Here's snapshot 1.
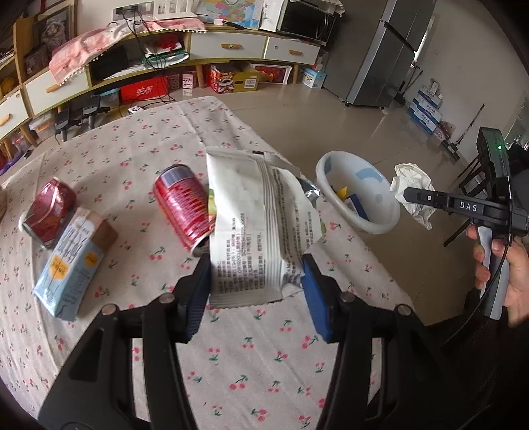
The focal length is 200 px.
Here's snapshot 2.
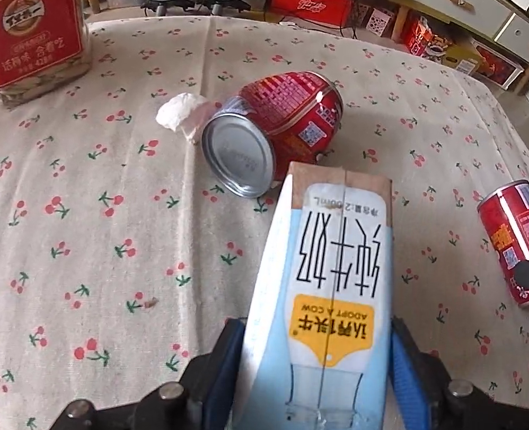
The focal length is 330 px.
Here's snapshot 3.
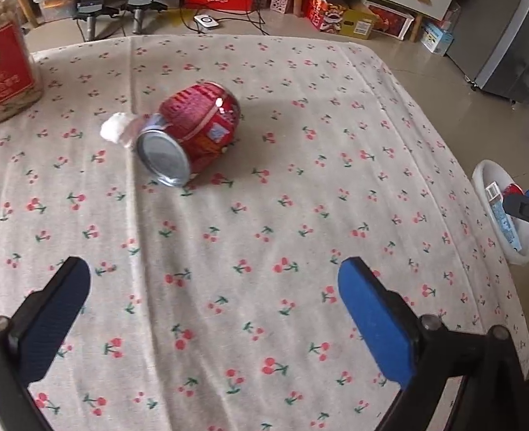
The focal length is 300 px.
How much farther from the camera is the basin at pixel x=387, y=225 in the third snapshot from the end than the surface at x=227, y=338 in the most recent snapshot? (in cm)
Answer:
9.9
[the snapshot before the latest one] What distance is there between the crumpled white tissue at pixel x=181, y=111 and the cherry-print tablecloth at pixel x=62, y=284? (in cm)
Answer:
11.7
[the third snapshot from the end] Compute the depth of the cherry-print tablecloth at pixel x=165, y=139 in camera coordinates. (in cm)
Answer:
28.3
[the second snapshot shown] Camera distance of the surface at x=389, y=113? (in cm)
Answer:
26.2
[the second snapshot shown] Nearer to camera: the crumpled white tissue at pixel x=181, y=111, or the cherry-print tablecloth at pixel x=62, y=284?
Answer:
cherry-print tablecloth
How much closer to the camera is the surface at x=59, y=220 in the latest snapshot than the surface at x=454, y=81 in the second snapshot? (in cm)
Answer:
14.8
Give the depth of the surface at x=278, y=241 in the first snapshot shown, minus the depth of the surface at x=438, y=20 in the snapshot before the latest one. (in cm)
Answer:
-85.5
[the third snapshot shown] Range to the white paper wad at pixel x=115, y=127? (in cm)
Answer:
20.6
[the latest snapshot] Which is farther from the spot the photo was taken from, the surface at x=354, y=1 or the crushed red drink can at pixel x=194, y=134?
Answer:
surface at x=354, y=1
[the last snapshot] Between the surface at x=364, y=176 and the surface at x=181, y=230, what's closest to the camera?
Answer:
surface at x=181, y=230
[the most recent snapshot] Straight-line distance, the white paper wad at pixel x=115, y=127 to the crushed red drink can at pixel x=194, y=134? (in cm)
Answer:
6.5
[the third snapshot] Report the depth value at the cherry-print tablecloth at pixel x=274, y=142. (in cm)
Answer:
27.1
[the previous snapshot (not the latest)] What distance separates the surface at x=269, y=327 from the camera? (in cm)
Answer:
9.6
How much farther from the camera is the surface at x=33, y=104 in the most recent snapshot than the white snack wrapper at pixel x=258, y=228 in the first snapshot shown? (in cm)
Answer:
11.4
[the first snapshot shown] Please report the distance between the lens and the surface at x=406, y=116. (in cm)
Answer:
195.1
